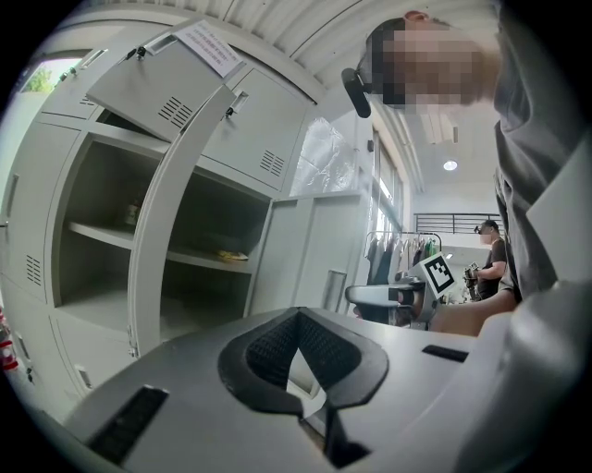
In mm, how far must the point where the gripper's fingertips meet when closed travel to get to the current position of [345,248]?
156

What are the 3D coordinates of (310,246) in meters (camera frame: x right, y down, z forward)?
(0.032, 0.020, 0.289)

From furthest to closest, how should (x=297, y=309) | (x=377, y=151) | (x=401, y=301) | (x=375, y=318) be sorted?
1. (x=377, y=151)
2. (x=375, y=318)
3. (x=401, y=301)
4. (x=297, y=309)

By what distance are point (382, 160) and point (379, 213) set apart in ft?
5.78

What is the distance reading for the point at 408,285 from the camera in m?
0.18

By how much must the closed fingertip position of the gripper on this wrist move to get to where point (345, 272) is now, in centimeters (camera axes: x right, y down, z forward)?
(7.9, 0.8, 11.9)

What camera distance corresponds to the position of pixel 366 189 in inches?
67.38

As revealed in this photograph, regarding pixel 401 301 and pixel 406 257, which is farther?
pixel 406 257

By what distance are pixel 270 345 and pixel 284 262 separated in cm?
25.1

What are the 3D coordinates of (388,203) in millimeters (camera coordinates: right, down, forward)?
(2403, -851, 3133)

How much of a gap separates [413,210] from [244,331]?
6855 millimetres

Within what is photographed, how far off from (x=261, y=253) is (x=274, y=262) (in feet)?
0.17

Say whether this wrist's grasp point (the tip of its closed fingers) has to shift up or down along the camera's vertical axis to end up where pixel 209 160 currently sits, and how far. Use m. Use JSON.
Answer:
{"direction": "up", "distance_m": 0.236}

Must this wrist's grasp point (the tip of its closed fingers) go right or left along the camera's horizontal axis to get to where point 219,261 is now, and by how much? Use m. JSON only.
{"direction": "left", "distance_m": 0.220}

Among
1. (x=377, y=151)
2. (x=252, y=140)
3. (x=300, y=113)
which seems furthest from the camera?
(x=377, y=151)

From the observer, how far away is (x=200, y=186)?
1.181 ft

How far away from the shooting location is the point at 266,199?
1.280ft

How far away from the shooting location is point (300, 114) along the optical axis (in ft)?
1.42

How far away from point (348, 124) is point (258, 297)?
2.18 m

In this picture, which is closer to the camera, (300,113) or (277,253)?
(277,253)

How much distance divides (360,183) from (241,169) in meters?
1.67

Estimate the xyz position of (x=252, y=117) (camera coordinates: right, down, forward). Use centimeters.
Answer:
(-12.4, -35.4, 33.0)

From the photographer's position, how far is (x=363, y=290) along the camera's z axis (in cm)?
19.9

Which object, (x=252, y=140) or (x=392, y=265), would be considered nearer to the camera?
(x=252, y=140)

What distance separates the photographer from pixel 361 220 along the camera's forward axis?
231 mm

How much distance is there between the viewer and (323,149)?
61.8 centimetres

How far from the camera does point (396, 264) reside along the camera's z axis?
1444 millimetres
